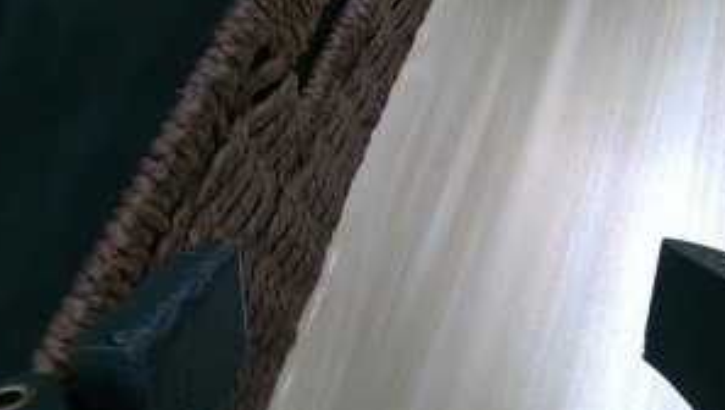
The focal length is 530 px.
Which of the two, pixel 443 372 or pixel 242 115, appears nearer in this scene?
pixel 242 115

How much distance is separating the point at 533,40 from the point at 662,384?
0.17 meters

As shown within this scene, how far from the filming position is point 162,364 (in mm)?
68

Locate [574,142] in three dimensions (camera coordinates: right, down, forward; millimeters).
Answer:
(94, -28, 230)

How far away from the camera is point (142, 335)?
0.07 m

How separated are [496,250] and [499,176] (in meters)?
0.03

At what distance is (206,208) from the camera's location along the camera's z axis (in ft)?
0.44

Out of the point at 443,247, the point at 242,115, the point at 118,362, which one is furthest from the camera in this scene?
the point at 443,247

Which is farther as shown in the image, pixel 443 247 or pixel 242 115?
pixel 443 247

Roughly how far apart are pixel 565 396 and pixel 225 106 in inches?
6.08

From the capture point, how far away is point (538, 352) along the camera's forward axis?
19.6 cm

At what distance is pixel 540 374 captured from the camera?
7.59 inches

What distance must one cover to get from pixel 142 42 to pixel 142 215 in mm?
147

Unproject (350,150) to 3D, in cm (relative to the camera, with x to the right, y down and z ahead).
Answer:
(-0.5, -2.3, 22.4)

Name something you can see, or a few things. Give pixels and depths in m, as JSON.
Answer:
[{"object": "basket wall", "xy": [286, 159], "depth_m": 0.168}, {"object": "cloth", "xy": [30, 123], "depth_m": 0.219}]

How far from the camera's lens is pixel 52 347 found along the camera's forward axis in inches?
3.88

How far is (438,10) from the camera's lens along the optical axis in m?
0.28

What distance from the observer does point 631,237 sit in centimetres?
20.7
